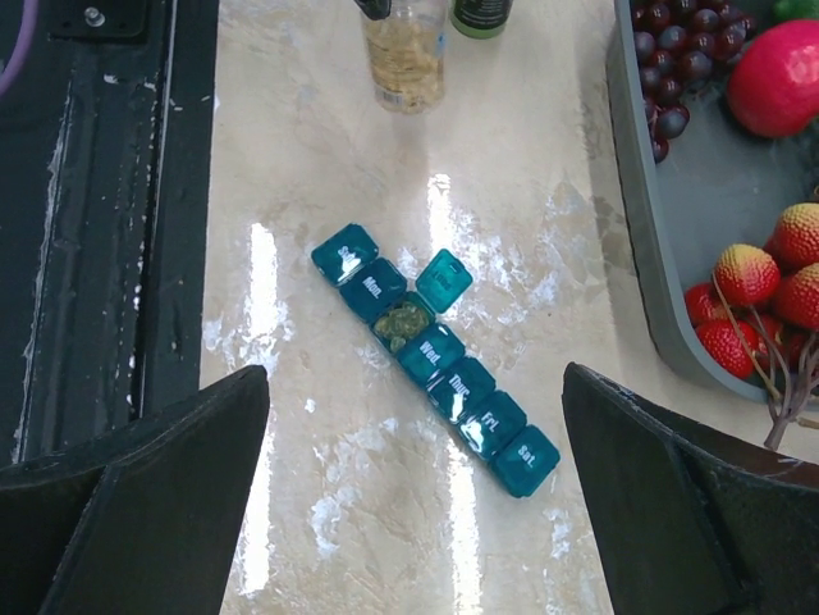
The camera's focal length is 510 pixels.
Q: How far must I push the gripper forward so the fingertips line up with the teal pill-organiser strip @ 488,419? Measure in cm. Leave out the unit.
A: 6.6
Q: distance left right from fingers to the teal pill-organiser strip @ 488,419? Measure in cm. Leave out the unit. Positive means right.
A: 4.3
